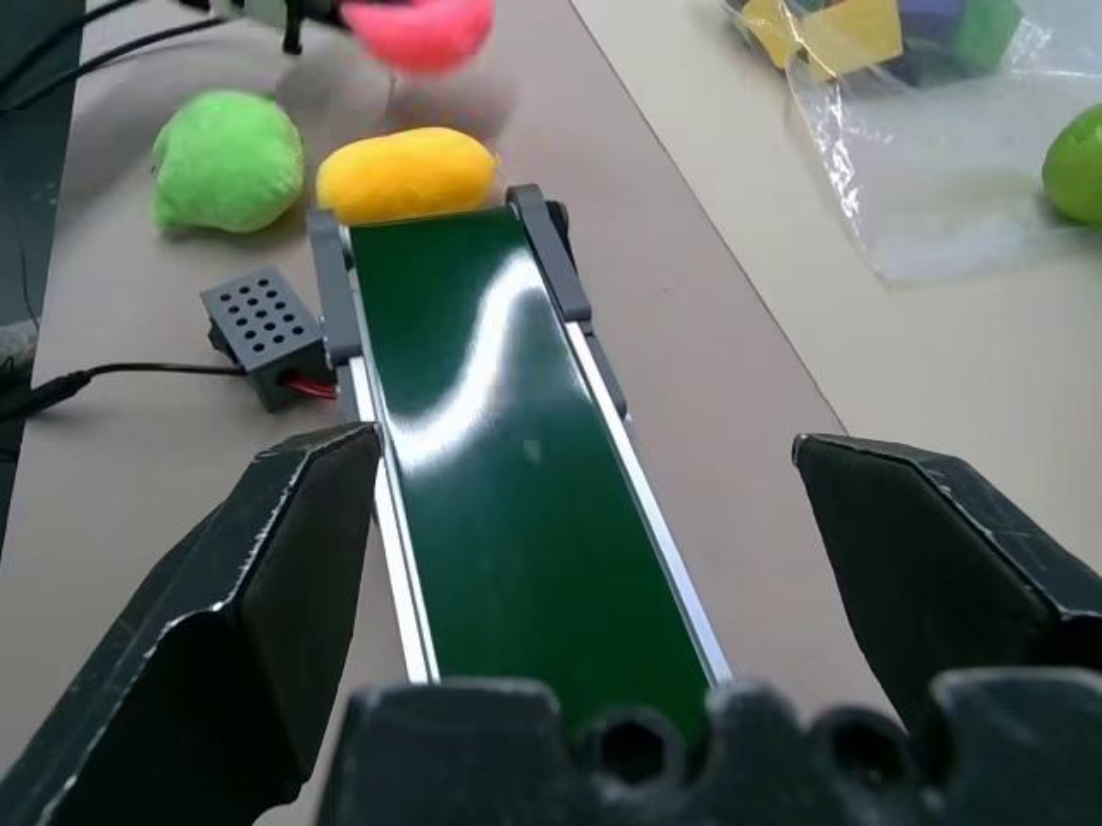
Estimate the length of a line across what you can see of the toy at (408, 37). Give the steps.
Physical size ≈ 7.1 cm
Edge pixels: (359, 37), (486, 37)
Size in pixels = 486 − 359 = 127 px
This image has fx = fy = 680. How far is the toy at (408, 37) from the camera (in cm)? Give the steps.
Depth = focal length × physical size / size in pixels = 680 × 7.1 / 127 = 38.0 cm
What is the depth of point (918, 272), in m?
0.400
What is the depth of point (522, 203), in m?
0.320
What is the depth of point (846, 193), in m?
0.433
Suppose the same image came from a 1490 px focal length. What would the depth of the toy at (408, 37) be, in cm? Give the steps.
Depth = focal length × physical size / size in pixels = 1490 × 7.1 / 127 = 83.3 cm
